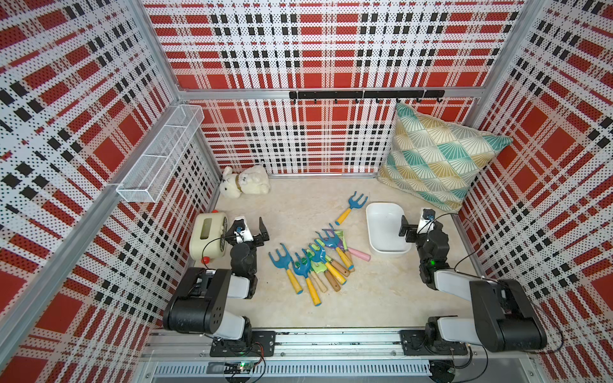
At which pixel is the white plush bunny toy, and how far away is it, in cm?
(253, 179), 106.9 cm
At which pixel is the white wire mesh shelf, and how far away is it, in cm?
(148, 177), 70.7 cm
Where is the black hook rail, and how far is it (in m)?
(420, 95), 0.911 m
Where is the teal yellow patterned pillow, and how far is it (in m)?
(427, 157), 0.940 m
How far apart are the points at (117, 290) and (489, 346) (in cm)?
91.1
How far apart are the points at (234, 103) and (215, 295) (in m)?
0.784
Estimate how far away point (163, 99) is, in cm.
85.4
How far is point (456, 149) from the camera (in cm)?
87.7
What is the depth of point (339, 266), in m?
0.905
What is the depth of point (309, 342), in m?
0.763
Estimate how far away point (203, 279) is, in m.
0.521
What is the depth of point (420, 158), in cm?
95.6
